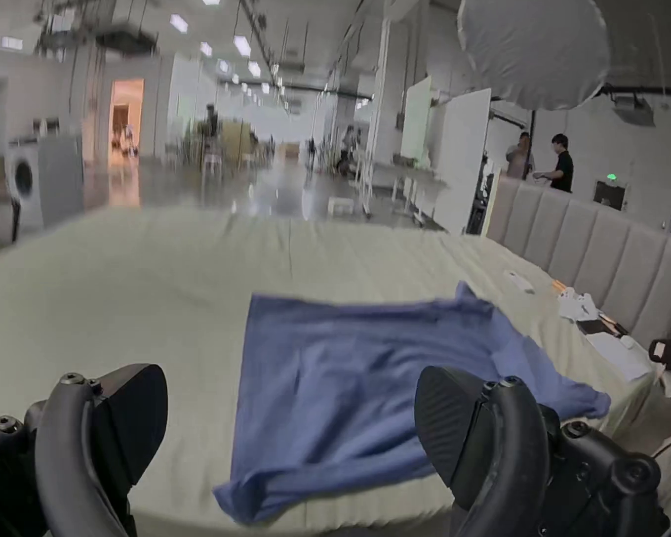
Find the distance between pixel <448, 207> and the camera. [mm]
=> 3621
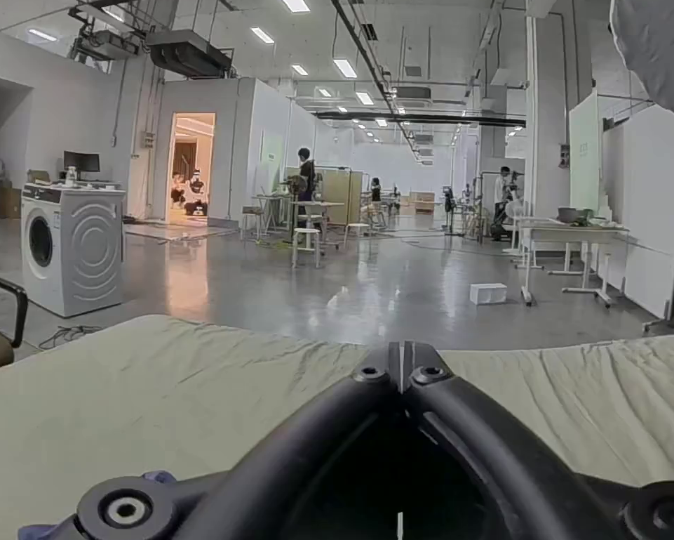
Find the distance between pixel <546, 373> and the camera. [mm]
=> 1008
